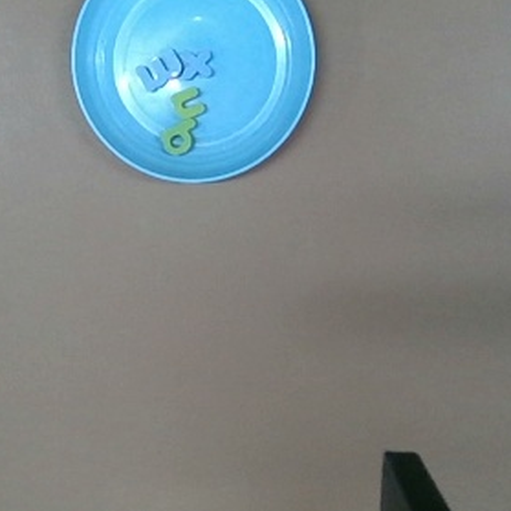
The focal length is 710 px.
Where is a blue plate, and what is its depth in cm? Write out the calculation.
Pixel: (193, 43)
Edges: (74, 58), (314, 58)
Span in the image = 314 − 74 = 240 px
Physical span ≈ 19.7 cm
Distance from the camera = focal length × physical span ÷ span in the image = 710 × 19.7 ÷ 240 = 58.3 cm
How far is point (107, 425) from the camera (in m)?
0.641
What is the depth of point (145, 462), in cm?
64.4
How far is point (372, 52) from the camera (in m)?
0.593
